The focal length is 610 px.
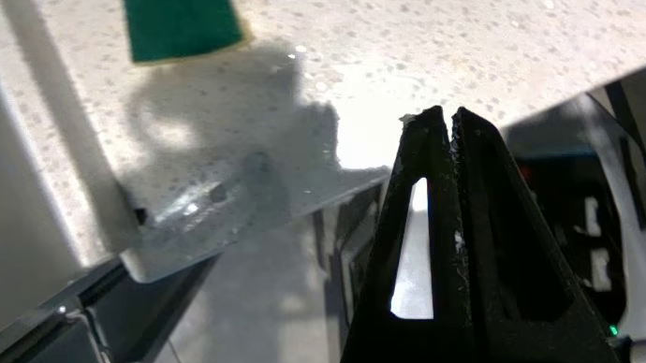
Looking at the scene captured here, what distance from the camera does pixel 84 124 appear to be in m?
0.318

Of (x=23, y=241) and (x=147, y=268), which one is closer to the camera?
(x=23, y=241)

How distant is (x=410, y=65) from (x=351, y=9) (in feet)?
0.141

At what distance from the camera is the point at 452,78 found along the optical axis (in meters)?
0.326

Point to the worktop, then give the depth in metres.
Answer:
(547, 0), 0.323 metres

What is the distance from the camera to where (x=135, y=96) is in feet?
1.067

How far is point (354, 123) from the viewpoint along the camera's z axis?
0.327m

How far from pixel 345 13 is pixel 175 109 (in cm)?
10.2

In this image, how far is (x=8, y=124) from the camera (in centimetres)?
27.5

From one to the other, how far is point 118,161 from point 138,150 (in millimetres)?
11

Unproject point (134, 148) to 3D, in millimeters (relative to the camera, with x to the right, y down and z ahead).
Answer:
(-95, -17, 328)

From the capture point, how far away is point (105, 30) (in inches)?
12.68

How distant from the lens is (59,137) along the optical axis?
11.27 inches

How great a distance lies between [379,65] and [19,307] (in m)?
0.197

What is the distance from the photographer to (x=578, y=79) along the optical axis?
328 mm

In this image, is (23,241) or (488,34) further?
(488,34)

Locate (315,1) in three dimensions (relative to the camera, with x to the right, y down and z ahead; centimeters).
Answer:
(-0.3, -9.5, 32.1)

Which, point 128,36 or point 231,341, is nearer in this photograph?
point 128,36
